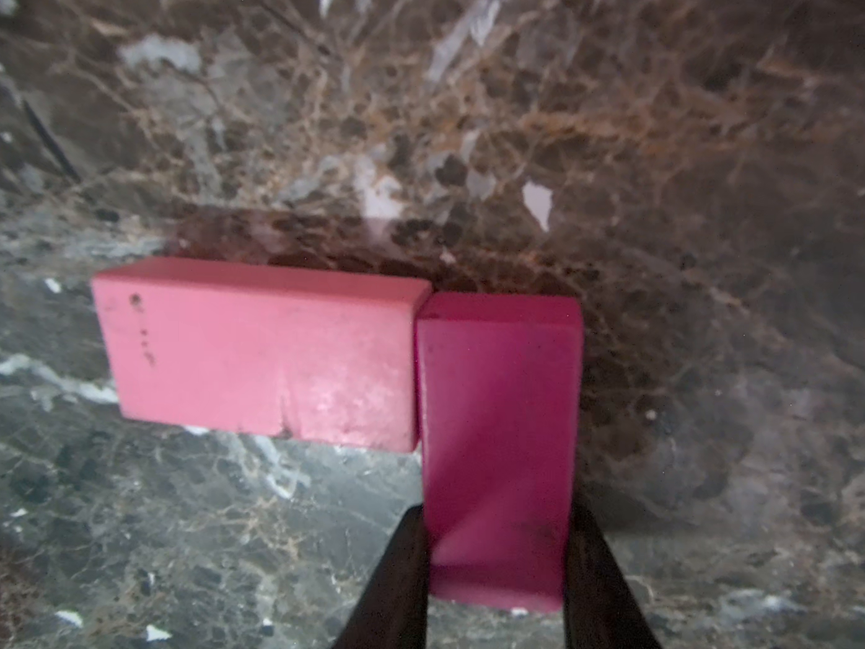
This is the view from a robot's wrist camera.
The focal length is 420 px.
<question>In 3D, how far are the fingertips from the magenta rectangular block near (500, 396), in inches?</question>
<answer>Close to 1.6 inches.</answer>
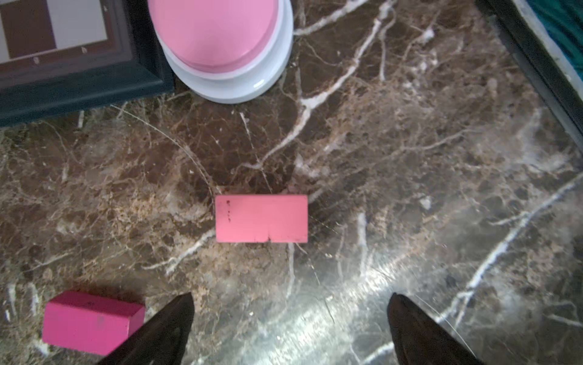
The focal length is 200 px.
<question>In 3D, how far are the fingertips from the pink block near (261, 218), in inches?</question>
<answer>Close to 2.1 inches.</answer>
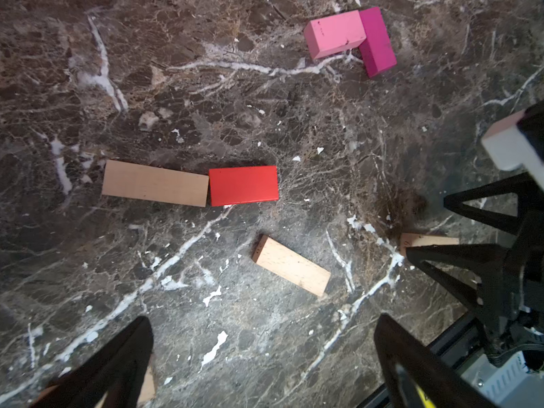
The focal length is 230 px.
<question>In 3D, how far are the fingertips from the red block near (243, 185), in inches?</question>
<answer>Close to 4.7 inches.</answer>
